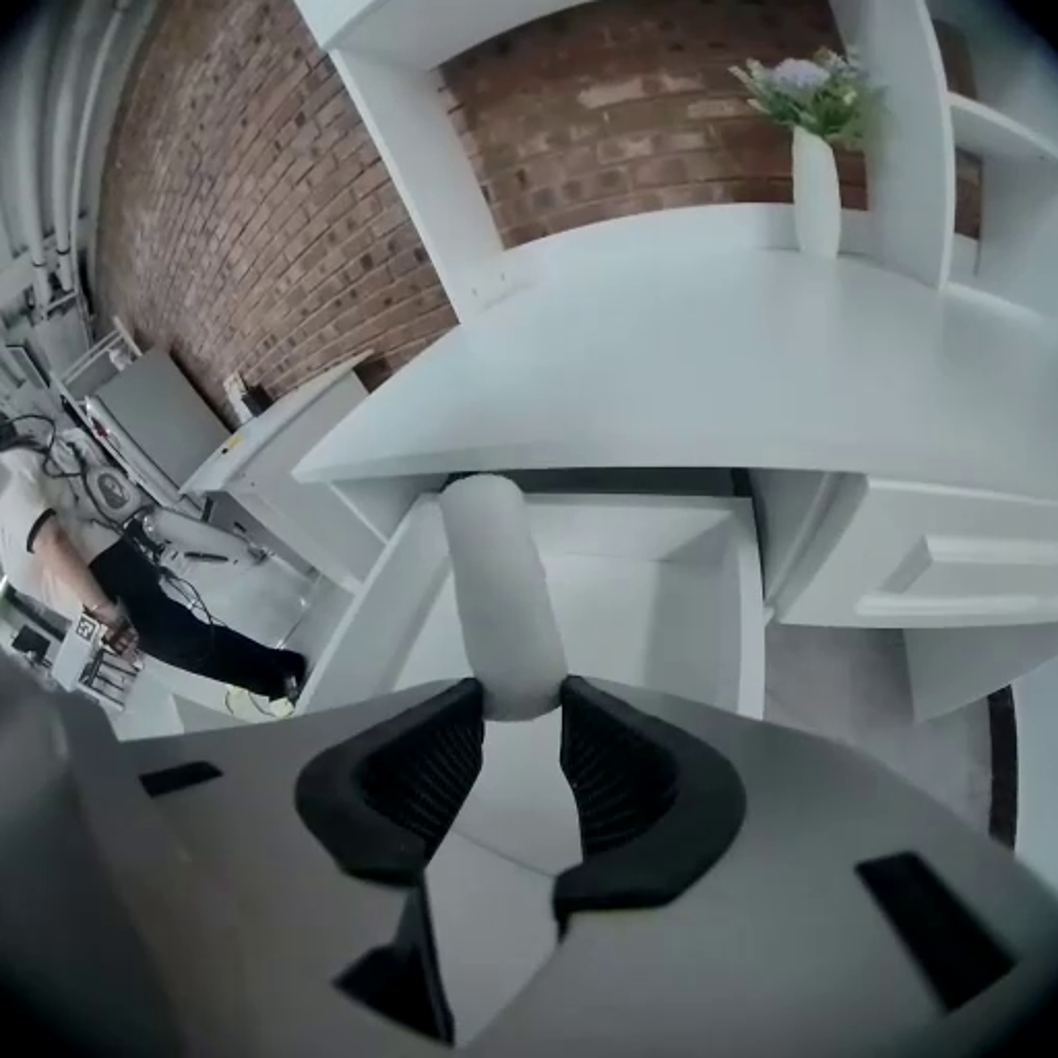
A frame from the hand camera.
Operator: What depth does the camera see the open desk drawer near (668, 620) at (mm)?
Robot: approximately 250 millimetres
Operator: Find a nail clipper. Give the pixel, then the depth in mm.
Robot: I can't answer that: there isn't a nail clipper in the photo.
